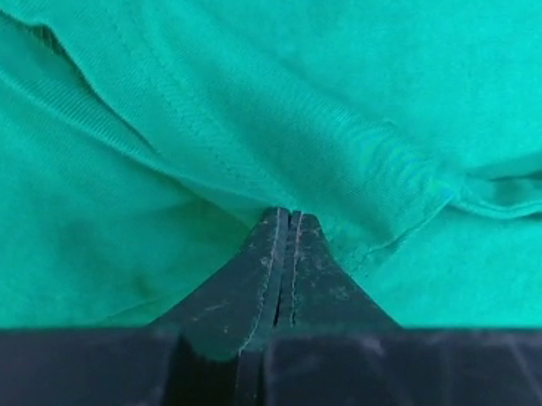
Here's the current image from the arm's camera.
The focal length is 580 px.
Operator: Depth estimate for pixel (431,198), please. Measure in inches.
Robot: 6.8 inches
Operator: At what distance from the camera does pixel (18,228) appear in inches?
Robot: 6.2 inches
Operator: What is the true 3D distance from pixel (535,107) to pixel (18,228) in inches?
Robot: 6.4 inches
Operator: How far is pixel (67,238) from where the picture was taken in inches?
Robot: 6.3 inches
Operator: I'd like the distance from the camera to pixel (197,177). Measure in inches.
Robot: 6.3 inches
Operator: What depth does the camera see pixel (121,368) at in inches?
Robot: 1.4 inches
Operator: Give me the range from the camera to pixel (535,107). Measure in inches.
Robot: 7.3 inches
